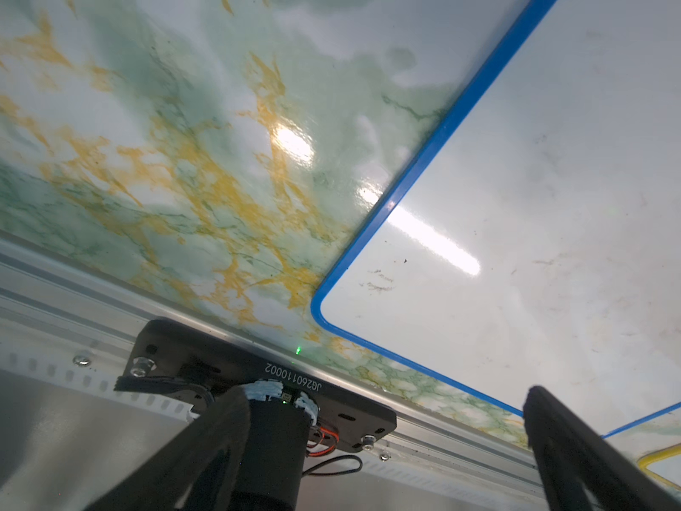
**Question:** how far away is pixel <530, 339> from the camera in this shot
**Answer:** 18.2 cm.

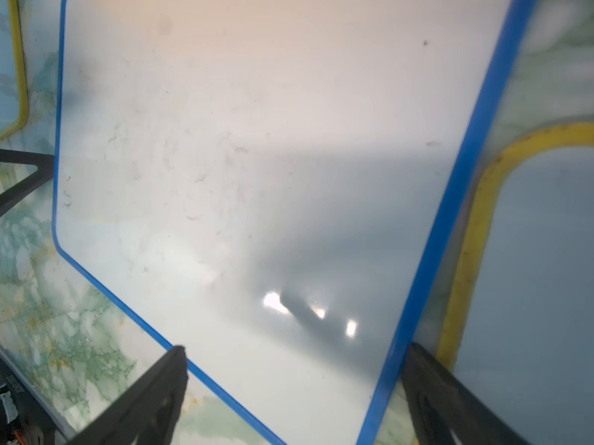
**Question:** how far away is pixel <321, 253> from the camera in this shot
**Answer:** 10.8 cm.

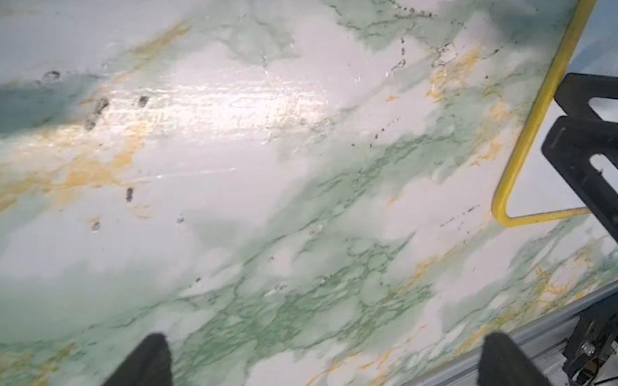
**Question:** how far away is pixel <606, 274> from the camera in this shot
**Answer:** 49.1 cm.

